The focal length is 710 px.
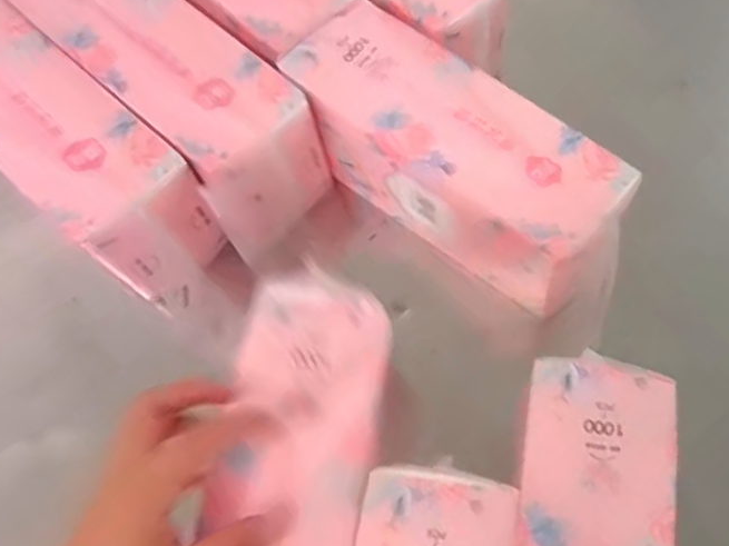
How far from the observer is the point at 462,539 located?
38.7 cm

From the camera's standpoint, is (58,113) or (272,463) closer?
(272,463)

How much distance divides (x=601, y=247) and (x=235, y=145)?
256 millimetres

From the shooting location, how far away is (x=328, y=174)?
598mm

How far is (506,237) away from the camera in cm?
46.2

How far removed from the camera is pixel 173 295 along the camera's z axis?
0.58m

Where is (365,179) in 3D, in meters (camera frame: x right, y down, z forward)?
(0.003, -0.075, 0.574)

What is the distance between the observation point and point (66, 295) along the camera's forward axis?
1.949ft

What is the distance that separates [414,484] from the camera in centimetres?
40.2

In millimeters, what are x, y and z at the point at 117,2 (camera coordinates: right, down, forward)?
(-180, -201, 555)

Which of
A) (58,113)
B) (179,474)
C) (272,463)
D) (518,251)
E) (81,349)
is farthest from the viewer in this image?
(81,349)

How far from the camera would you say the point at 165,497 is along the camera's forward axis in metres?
0.36

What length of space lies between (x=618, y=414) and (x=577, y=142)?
0.18 meters

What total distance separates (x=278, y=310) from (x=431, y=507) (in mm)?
147

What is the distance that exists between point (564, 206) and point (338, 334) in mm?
168

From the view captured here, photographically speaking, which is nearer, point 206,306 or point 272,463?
point 272,463

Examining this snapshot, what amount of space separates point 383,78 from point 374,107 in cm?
2.2

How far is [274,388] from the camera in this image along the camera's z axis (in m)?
0.43

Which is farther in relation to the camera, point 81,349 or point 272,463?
point 81,349

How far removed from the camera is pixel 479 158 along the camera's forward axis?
46.9 cm

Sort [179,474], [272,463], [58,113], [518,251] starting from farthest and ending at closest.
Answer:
1. [58,113]
2. [518,251]
3. [272,463]
4. [179,474]

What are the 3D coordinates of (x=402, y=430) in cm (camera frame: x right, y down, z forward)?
(3.0, 11.9, 54.1)

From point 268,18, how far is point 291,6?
19 millimetres
